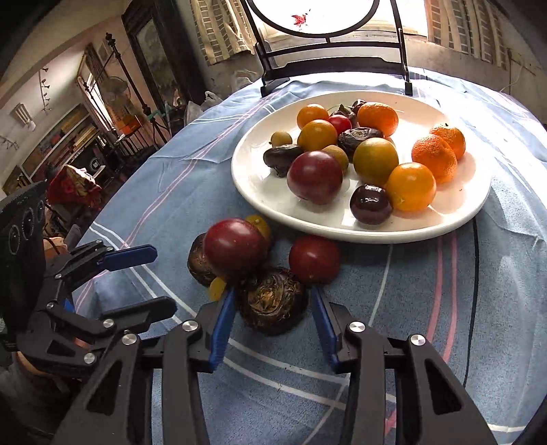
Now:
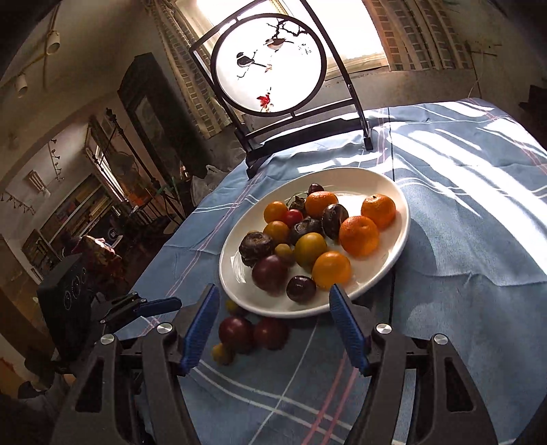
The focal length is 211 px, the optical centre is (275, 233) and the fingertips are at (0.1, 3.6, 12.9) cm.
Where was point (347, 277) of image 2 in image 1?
[431, 202]
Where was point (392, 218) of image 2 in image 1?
[462, 155]
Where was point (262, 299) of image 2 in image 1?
[300, 213]
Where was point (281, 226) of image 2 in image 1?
[329, 127]
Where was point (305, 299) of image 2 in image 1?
[378, 219]
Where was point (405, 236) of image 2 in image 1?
[489, 174]
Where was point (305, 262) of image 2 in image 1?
[369, 173]
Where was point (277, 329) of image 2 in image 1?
[332, 253]
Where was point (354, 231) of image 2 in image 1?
[437, 149]
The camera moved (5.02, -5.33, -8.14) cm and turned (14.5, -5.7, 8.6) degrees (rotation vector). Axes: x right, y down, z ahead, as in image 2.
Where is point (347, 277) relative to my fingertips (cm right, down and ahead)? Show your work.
Same point in image 1: (431, 202)
Lens distortion: too large to triangulate
Depth ≈ 19.2 cm
Right of the camera ≈ 7.0 cm
Down from the camera ≈ 4.3 cm
From the fingertips = (right, down, depth) − fingertips = (7.0, 4.3, 19.2) − (0.1, 3.6, 12.9) = (6.9, 0.7, 6.3) cm
Between the fingers? no
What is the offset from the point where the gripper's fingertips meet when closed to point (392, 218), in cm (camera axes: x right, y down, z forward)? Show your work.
Same point in image 1: (462, 155)
Lens distortion: too large to triangulate
Depth ≈ 21.4 cm
Right of the camera ≈ 13.4 cm
Down from the camera ≈ -1.6 cm
From the fingertips = (right, down, depth) − fingertips = (13.4, -1.6, 21.4) − (0.1, 3.6, 12.9) = (13.3, -5.2, 8.5) cm
Between the fingers? no
